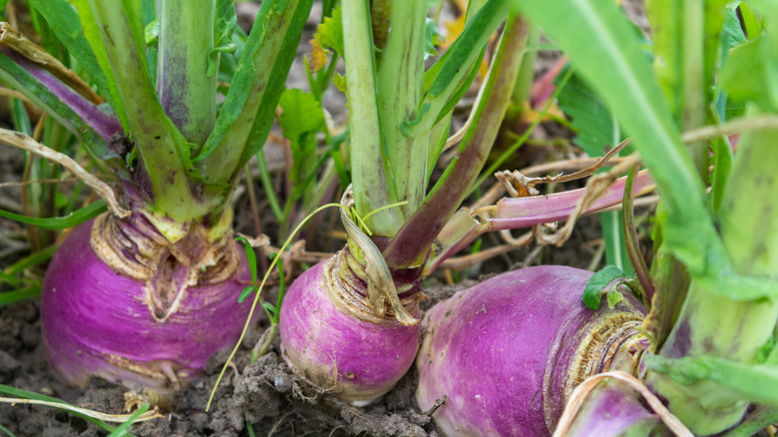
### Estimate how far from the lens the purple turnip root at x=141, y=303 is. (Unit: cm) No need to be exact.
38 centimeters

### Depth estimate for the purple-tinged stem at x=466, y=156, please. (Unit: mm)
317 millimeters

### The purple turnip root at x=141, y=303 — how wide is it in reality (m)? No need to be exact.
0.09 meters

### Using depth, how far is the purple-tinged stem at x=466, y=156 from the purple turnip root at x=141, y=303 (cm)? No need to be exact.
16 centimeters

